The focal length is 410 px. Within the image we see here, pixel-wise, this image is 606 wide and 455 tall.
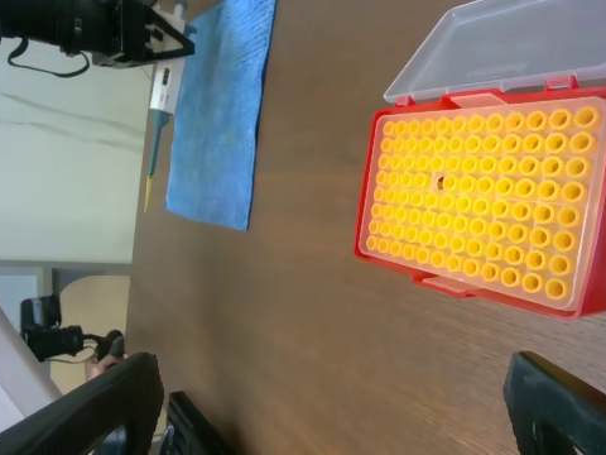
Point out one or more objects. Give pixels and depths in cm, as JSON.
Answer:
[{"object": "pipette", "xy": [158, 94], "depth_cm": 56.5}, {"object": "cloth", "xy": [221, 114], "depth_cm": 56.1}, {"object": "box", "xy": [500, 201], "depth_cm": 16.9}]

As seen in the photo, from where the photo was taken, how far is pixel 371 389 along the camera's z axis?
30.1 centimetres

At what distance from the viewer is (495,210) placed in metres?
0.17

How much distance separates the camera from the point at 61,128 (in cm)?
147.1

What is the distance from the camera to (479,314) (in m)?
0.23

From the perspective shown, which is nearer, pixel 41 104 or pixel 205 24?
pixel 205 24

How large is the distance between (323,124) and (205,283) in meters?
0.30

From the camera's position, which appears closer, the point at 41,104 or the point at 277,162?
the point at 277,162

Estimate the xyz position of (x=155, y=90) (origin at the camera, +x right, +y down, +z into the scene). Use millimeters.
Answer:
(-194, -182, 564)

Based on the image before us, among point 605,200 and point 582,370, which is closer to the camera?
point 605,200

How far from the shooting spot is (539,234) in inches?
6.14

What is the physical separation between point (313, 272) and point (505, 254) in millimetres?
221

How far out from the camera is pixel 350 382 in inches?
12.65

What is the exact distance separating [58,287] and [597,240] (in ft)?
4.75

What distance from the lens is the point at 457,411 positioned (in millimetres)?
241

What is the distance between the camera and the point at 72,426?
0.07 metres

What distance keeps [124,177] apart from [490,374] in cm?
157.1

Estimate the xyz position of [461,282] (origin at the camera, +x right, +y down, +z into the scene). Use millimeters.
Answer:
(73, 25, 185)
